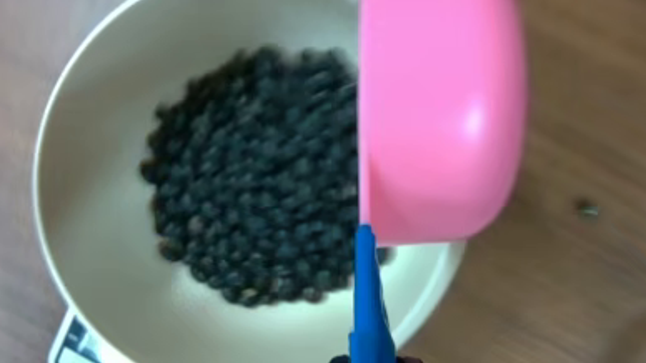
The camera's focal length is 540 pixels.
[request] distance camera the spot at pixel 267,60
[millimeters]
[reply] 262 millimeters
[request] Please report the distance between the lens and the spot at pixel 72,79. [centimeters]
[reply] 22.3 centimeters
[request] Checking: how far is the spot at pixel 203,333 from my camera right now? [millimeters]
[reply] 246 millimeters
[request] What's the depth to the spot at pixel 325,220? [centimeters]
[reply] 25.3 centimeters
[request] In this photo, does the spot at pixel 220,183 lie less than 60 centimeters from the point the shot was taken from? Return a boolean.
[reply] true
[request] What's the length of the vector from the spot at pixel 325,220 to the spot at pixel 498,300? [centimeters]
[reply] 11.4 centimeters
